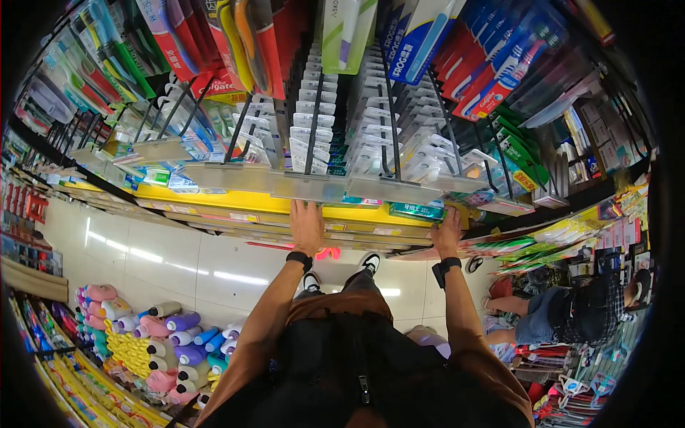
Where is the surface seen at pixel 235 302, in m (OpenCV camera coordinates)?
(-0.591, 0.579, 1.193)

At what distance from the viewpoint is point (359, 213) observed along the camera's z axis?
1.942 ft

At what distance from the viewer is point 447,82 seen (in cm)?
22.2

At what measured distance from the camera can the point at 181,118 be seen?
0.330m

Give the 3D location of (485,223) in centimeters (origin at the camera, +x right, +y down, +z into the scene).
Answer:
(56.6, 4.9, 65.2)

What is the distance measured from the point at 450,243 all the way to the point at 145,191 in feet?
3.078

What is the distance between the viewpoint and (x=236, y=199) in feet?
1.887

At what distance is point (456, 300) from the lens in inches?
15.53

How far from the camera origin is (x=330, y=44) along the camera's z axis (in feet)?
0.559

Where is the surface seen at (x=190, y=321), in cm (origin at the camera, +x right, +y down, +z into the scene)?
(-84.5, 67.5, 100.8)

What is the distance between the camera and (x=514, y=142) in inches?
11.30

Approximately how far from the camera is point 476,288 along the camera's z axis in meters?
1.312

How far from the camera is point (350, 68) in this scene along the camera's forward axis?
20.3 centimetres

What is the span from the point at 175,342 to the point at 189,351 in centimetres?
10.8
